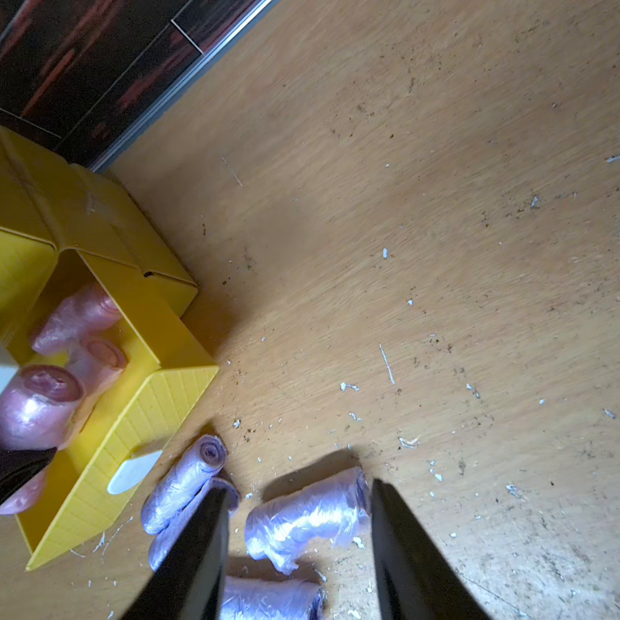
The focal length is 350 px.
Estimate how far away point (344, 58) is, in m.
0.341
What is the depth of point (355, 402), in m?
0.293
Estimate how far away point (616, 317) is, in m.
0.221
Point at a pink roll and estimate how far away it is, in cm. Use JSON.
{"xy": [86, 313], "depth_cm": 29.7}
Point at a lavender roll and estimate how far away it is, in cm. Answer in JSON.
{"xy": [203, 459], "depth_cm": 32.0}
